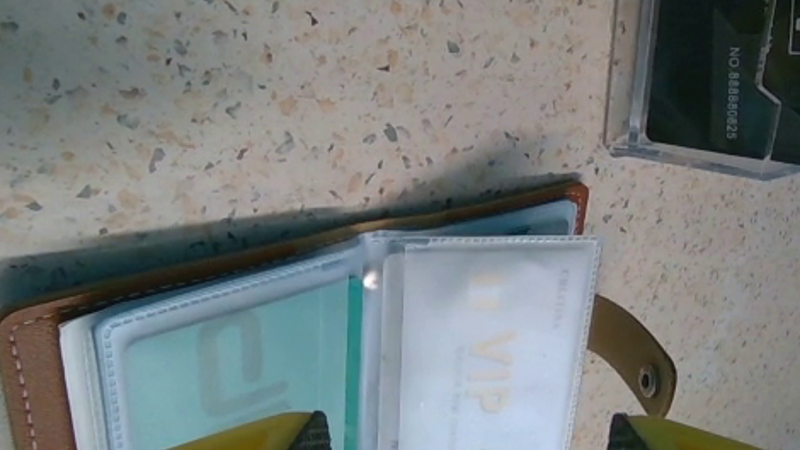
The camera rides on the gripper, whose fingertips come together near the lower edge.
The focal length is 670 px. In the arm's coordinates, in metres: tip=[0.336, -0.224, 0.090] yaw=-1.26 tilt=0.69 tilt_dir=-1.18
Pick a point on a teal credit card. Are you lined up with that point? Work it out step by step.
Teal credit card: pixel (184, 379)
Going straight down, the gripper lands at: (266, 263)
Error right in the picture ~ -0.022 m
Error up in the picture ~ -0.018 m
Picture right, in the arm's axes = (cos(yaw), sin(yaw)) = (cos(-1.26), sin(-1.26)) = (0.306, -0.952)
Picture up, in the arm's axes = (-sin(yaw), cos(yaw)) = (0.952, 0.306)
Move = error right * picture right + error up * picture up = -0.022 * (0.306, -0.952) + (-0.018) * (0.952, 0.306) = (-0.024, 0.015) m
New position = tip + move = (0.336, -0.224) + (-0.024, 0.015) = (0.312, -0.209) m
Distance to move = sqrt((-0.024)**2 + 0.015**2) = 0.028 m
Lined up (within 0.02 m)? 0.028 >= 0.02, so no
